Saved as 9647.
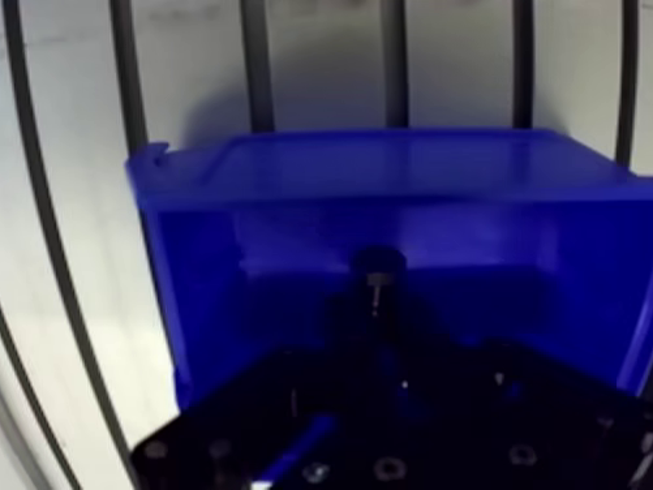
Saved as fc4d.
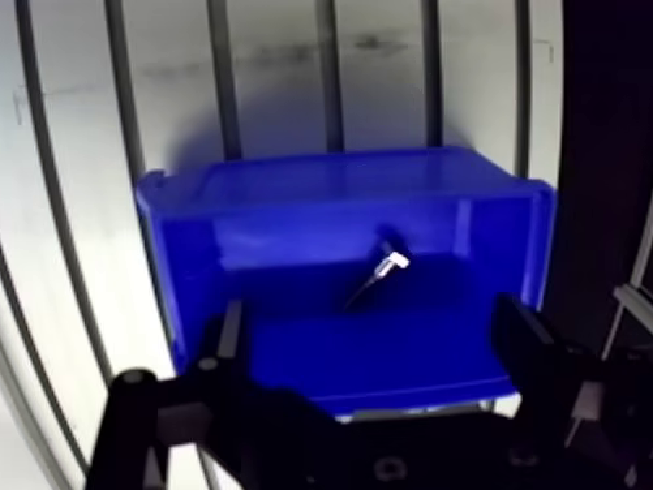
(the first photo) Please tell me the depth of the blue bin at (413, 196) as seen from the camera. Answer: about 11.1 centimetres
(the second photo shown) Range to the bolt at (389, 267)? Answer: about 25.8 centimetres
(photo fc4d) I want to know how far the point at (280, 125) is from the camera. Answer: about 23.5 centimetres
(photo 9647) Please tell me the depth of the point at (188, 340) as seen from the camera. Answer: about 17.4 centimetres
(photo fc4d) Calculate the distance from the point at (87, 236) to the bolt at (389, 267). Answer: about 16.2 centimetres
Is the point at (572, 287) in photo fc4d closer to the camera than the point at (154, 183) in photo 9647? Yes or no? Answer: no
